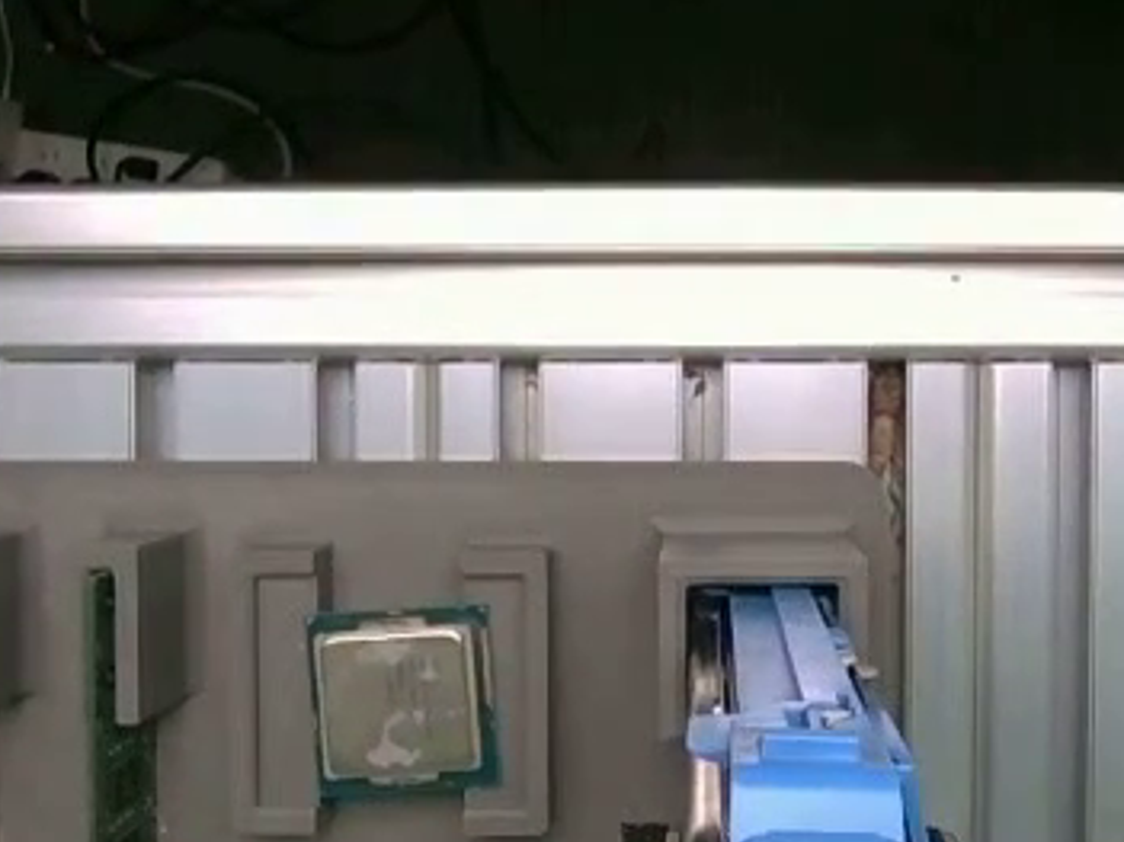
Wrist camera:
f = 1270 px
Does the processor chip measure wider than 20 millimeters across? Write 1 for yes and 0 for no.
1
